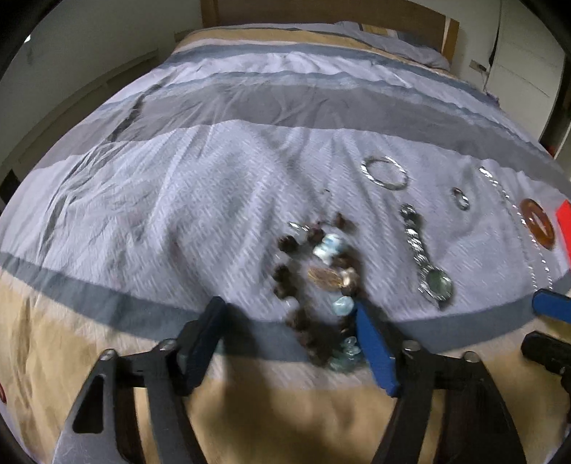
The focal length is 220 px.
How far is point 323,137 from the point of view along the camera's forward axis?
0.19 m

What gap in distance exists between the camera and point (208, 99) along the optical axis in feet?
0.86

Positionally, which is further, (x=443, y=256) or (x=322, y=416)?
(x=443, y=256)

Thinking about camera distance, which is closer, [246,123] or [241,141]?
[241,141]

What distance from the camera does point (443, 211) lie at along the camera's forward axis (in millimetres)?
142

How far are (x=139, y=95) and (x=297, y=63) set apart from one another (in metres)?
0.36

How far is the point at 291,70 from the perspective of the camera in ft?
1.22

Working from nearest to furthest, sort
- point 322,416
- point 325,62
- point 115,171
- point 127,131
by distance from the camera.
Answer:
point 322,416 → point 115,171 → point 127,131 → point 325,62

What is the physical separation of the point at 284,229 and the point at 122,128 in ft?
1.00

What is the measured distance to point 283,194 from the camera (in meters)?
0.15

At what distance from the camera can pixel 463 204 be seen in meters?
0.15

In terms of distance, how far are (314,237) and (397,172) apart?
0.332 feet

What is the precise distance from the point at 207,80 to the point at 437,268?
0.46m

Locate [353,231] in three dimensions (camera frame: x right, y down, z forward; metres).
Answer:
(0.041, -0.001, 0.130)

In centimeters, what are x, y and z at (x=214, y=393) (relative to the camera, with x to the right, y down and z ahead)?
(-3.3, 7.2, 7.7)

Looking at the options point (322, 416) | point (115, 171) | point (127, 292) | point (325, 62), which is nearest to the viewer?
point (322, 416)

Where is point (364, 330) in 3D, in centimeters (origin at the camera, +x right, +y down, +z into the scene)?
(3.5, 4.3, 8.8)

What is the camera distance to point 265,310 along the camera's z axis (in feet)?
0.33

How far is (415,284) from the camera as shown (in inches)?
4.30

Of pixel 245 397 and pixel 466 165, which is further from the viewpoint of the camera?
pixel 466 165

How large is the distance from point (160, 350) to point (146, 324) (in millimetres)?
41

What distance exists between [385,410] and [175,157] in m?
0.23

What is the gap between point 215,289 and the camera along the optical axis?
10.8 centimetres
